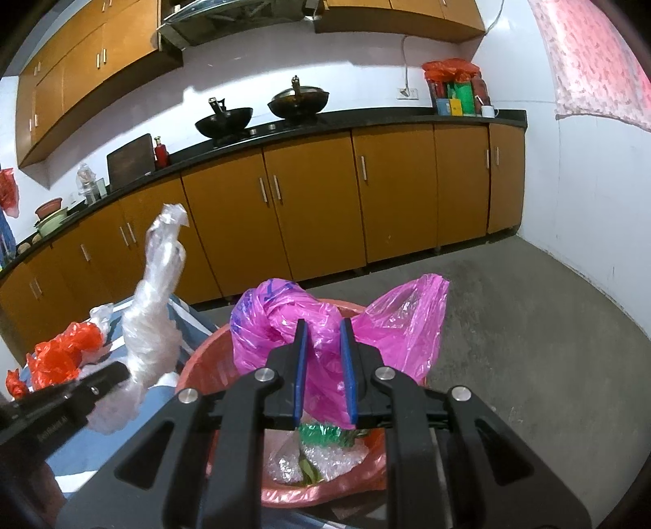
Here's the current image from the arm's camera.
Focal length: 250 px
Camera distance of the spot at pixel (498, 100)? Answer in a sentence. The camera is 109.6 cm from the spot at pixel (498, 100).
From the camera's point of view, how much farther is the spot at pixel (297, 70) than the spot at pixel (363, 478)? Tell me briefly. by 106.8 cm
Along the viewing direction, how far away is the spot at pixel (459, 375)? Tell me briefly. 67.8 cm.
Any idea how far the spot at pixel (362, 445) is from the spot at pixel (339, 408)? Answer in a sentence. It comes to 25.3 cm.
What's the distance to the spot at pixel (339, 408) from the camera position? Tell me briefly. About 11.7 cm from the camera.
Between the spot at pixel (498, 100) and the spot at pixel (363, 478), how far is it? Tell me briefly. Somewhere around 196.1 cm.
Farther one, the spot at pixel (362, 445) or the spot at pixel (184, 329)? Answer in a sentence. That would be the spot at pixel (184, 329).
